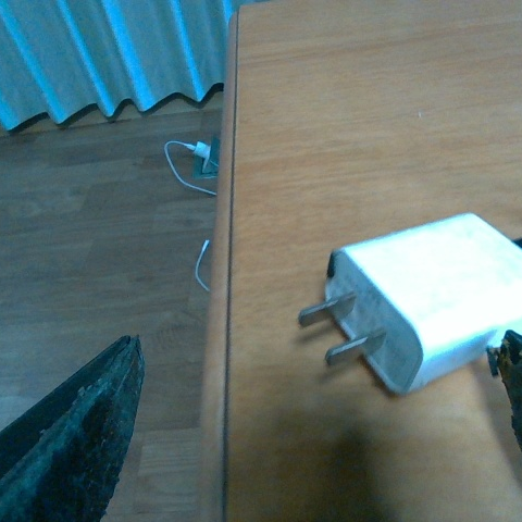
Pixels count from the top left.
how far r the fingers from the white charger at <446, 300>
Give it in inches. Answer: 1.4 inches
